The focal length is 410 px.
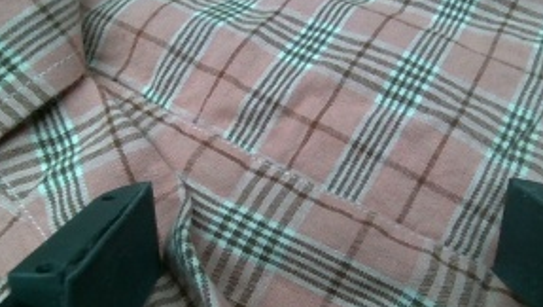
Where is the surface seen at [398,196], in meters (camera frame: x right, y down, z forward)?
(0.034, 0.011, 0.108)

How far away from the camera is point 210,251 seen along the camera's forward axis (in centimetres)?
9.1

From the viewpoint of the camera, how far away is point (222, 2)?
14.6 centimetres

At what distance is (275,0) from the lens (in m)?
0.14

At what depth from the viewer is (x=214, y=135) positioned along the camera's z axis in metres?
0.12

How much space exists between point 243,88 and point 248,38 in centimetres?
2.0

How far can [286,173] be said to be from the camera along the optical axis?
0.368 feet

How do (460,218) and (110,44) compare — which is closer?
(460,218)

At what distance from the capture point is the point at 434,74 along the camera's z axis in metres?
0.12

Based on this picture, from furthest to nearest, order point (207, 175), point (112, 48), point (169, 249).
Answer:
point (112, 48)
point (207, 175)
point (169, 249)

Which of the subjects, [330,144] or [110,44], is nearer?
[330,144]

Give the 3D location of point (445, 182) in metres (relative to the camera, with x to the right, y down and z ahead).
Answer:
(0.047, 0.008, 0.108)

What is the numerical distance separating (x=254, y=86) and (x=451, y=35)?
0.221 feet

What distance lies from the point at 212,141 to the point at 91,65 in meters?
0.05

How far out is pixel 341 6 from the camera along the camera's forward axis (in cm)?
14.1

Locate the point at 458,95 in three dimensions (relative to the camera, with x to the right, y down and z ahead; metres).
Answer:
(0.055, -0.017, 0.119)

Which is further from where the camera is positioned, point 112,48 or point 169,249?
point 112,48

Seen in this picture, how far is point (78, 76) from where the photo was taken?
5.21 inches

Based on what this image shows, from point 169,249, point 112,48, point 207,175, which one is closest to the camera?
point 169,249

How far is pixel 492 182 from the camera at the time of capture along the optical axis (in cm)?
10.7

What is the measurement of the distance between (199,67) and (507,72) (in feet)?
0.31

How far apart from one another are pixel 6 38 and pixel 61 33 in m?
0.01
